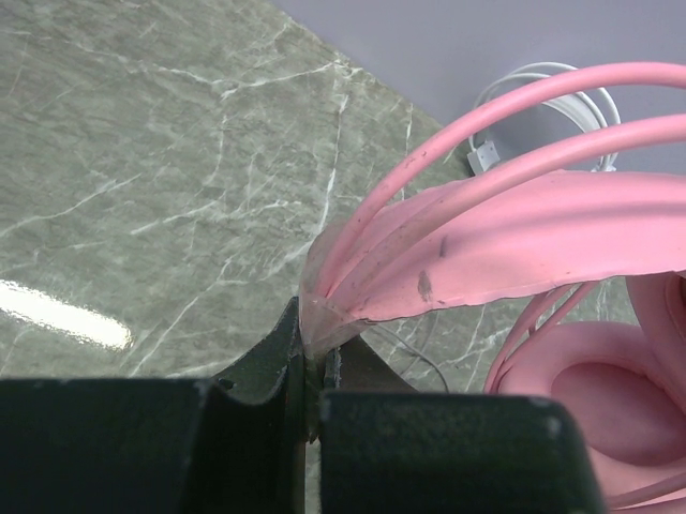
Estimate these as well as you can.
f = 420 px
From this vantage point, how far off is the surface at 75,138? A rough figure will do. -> Approximately 36 centimeters.
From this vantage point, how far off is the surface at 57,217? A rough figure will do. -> Approximately 34 centimeters.
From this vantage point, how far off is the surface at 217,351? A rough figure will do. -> Approximately 37 centimeters.
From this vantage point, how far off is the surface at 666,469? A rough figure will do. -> Approximately 17 centimeters.
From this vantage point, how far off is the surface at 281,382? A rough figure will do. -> Approximately 8 centimeters.
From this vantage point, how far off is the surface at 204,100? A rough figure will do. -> Approximately 43 centimeters.
